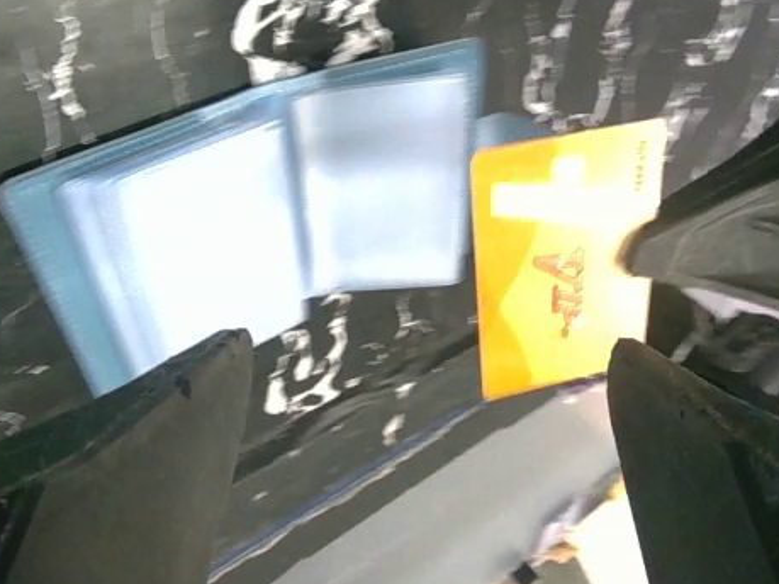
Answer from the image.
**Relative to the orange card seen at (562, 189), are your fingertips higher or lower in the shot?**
lower

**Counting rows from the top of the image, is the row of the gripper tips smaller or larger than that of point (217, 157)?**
larger

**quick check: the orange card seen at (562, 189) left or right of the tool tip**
right

